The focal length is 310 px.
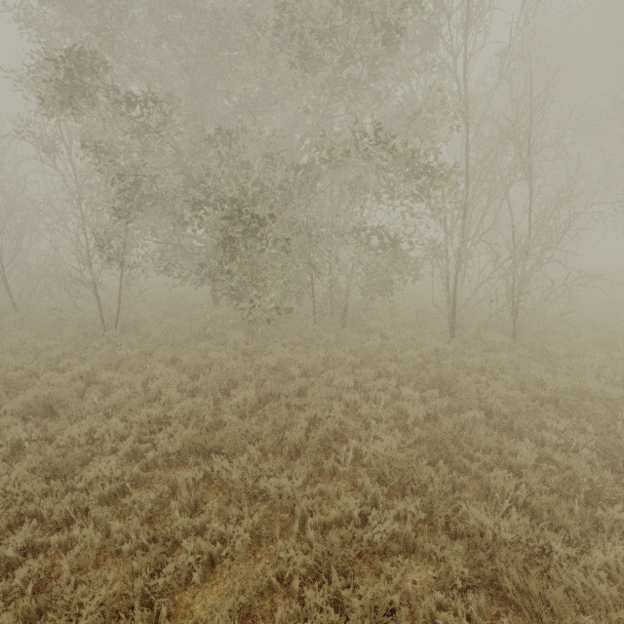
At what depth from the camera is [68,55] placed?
6801mm

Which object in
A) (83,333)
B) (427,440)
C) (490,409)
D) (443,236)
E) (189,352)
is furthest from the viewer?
(443,236)

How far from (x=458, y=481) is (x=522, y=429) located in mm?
2139

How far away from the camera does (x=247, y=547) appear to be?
13.3 ft

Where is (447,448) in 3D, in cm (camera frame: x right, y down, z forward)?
(246, 248, 569)

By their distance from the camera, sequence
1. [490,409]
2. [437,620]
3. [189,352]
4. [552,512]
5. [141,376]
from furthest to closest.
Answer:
[189,352], [141,376], [490,409], [552,512], [437,620]

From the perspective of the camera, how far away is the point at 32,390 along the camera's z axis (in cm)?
768

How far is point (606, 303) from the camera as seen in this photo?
1473 centimetres

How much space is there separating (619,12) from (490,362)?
64.8 feet

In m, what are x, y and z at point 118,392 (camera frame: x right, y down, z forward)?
(-4.33, 1.80, 6.97)

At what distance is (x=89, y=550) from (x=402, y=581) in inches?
156

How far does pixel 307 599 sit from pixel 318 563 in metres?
0.49

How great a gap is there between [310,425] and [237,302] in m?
6.19

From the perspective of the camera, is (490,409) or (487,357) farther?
(487,357)

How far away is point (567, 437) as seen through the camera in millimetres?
5691

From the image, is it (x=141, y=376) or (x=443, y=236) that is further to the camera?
(x=443, y=236)

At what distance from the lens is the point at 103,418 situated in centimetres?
686

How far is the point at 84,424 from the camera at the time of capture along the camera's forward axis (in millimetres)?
6410

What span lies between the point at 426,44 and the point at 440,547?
11776 mm

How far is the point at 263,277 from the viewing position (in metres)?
8.80

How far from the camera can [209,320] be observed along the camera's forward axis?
39.2ft

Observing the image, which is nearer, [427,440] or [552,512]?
[552,512]

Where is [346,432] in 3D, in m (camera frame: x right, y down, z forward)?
(0.66, 2.31, 5.98)
